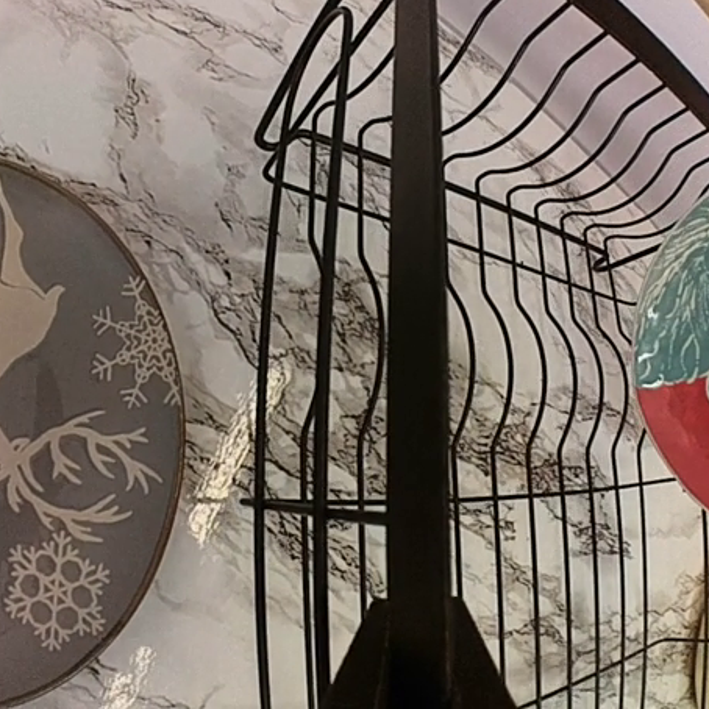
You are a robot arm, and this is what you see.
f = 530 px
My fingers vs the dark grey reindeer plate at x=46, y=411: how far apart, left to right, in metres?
left 0.141
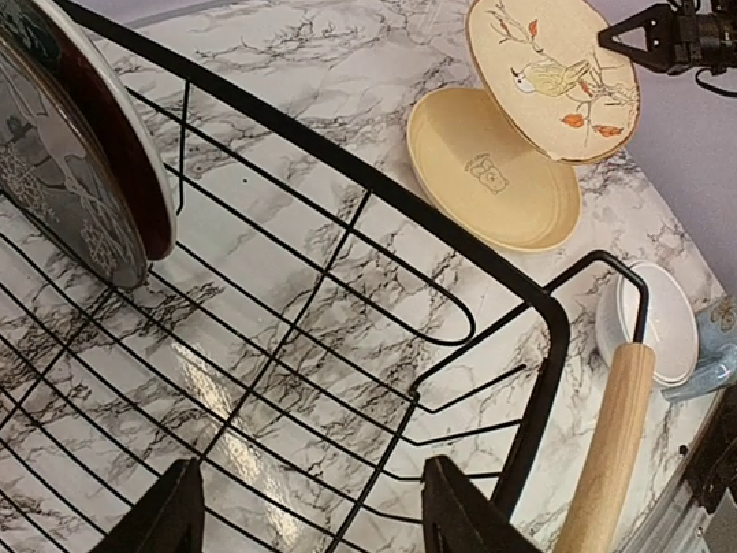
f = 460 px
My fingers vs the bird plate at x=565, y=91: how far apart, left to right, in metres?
right 0.245
